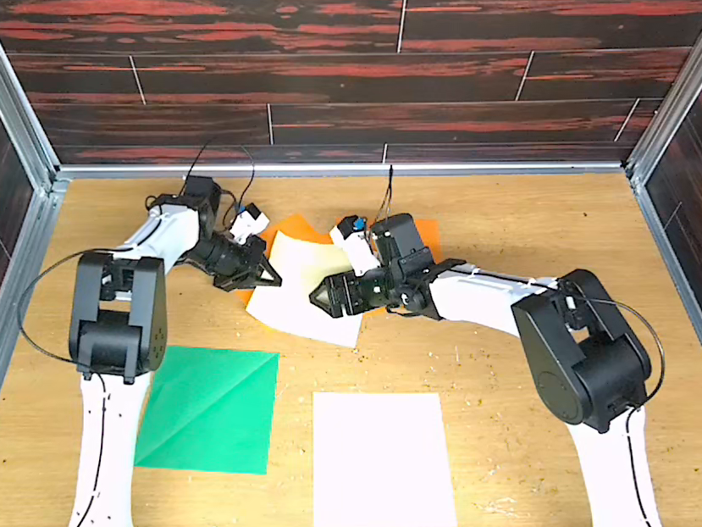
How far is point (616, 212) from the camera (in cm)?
117.6
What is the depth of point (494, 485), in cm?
85.9
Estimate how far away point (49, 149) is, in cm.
123.6
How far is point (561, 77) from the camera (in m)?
1.088
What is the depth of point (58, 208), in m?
1.200
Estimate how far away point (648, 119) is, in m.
1.177
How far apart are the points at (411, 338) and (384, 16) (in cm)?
51.5
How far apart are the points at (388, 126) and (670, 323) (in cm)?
59.0
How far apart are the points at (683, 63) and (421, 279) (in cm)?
66.8
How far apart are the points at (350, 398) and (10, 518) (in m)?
0.494
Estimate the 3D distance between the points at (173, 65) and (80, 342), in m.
0.570
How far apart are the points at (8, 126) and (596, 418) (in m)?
1.053
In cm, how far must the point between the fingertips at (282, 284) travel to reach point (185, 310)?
16.7
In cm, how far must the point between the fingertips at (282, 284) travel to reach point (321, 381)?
18.8
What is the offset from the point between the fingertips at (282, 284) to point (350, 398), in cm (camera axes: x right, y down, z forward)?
10.8, 16.3, -12.2
